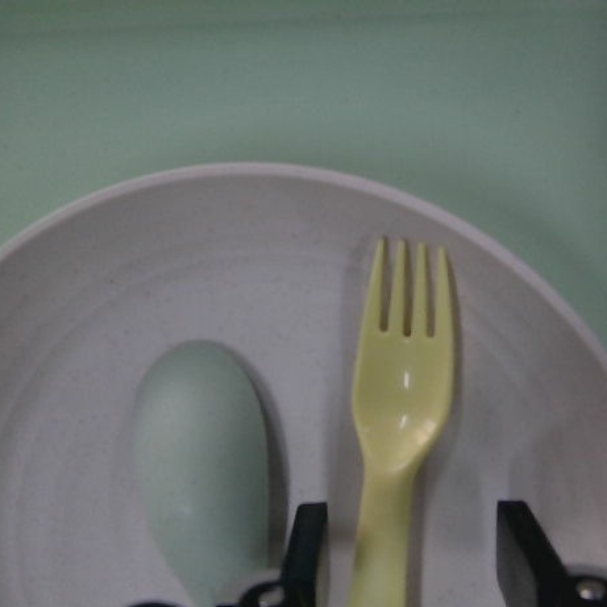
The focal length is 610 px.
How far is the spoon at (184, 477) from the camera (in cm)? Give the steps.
True span ≈ 3.5 cm
Edge pixels: (135, 479), (269, 474)
Apparent span = sqrt((269 - 135)^2 + (479 - 474)^2) = 134 px
Distance = focal length * true span / apparent span = 610 * 3.5 / 134 = 15.9 cm
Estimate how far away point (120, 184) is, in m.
0.14
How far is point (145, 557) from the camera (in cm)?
16.8
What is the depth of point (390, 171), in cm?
16.4
